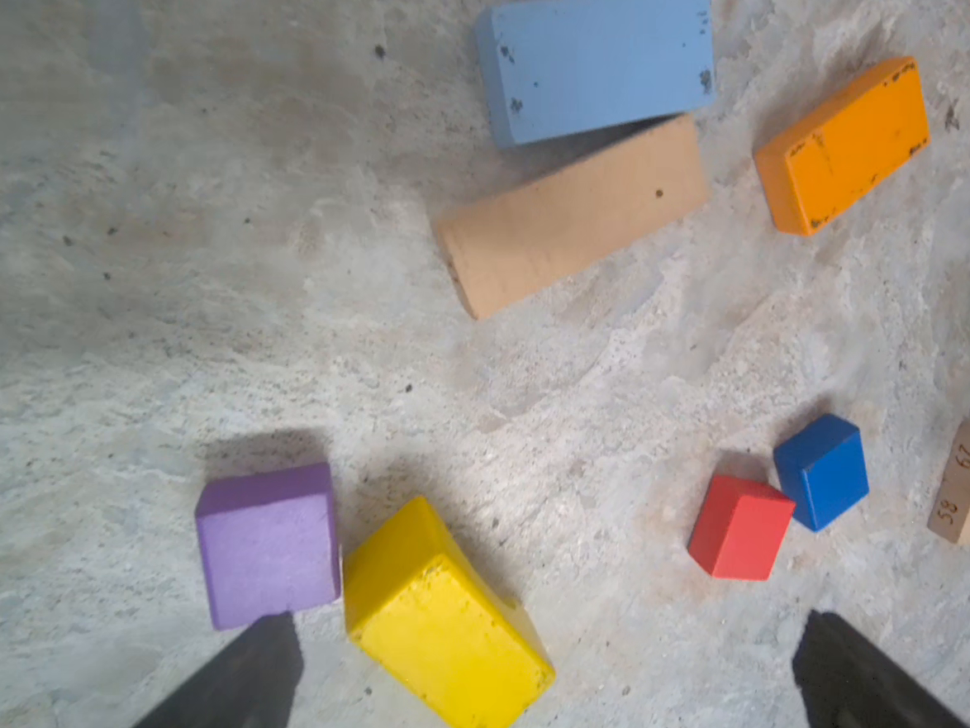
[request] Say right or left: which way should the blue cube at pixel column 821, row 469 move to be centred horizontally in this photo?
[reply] left
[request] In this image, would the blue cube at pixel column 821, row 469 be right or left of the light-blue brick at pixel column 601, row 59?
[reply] right
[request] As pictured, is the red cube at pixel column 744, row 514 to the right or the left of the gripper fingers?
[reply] right
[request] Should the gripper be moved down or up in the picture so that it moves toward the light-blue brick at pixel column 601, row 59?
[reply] up
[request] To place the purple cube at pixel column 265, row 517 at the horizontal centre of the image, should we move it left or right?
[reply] right
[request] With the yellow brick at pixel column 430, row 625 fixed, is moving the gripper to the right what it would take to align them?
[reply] No
